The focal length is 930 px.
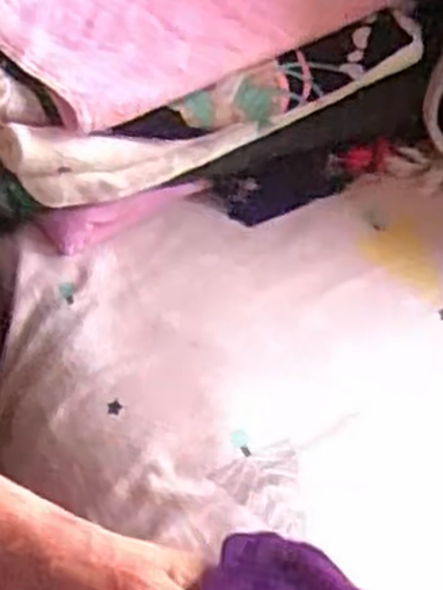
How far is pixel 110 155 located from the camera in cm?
62.5

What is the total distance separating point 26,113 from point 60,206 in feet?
0.229

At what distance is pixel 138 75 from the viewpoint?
0.629 meters

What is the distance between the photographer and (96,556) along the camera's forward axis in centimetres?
39.7

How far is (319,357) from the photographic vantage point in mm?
630

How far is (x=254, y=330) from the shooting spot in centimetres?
63.4

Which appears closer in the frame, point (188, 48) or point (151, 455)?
point (151, 455)

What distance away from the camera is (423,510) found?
57.6 centimetres

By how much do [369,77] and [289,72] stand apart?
0.065 meters

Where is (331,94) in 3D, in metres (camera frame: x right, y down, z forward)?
(0.079, -0.145, 0.675)

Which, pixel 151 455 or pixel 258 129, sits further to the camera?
pixel 258 129

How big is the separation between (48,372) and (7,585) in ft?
0.733

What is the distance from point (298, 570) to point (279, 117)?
353 mm

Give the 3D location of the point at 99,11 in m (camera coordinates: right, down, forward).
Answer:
(-0.090, -0.209, 0.675)

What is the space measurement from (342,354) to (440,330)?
7.7 cm

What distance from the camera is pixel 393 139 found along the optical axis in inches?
28.50

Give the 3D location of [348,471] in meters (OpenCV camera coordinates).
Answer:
(0.078, 0.108, 0.587)

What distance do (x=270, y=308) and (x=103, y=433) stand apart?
144 millimetres

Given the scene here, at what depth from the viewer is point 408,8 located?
72.2 centimetres

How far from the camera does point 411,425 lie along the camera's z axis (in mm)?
610
